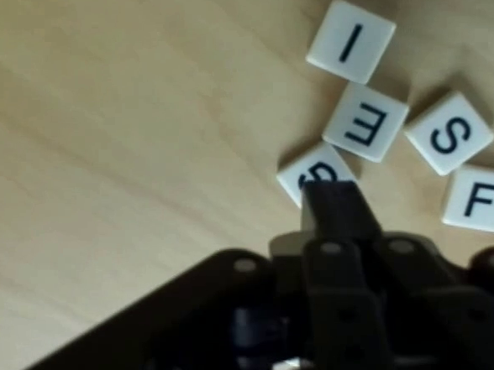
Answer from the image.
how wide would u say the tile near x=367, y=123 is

2 cm

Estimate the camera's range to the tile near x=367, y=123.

17 cm

